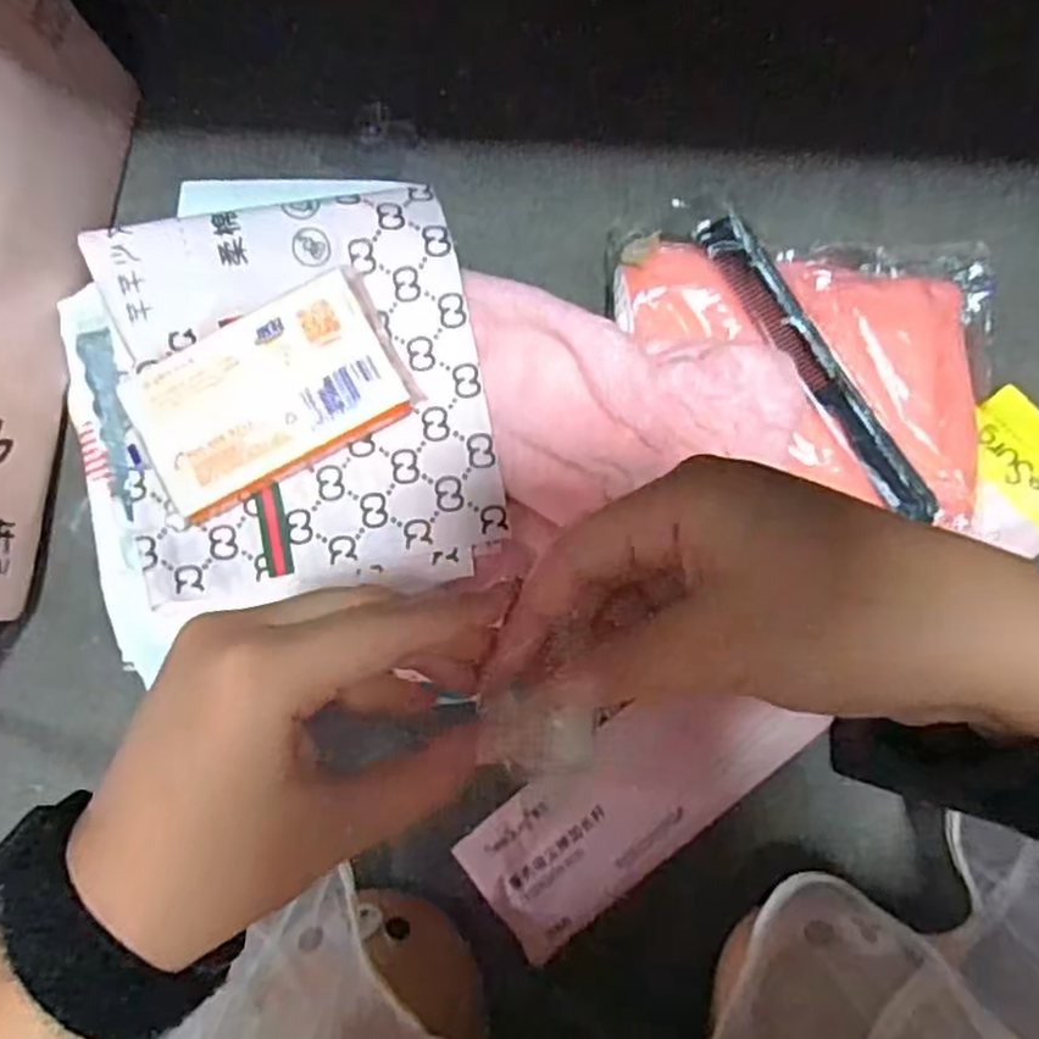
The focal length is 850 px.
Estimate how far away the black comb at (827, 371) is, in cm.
40.7
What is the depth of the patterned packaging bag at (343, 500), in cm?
38.8
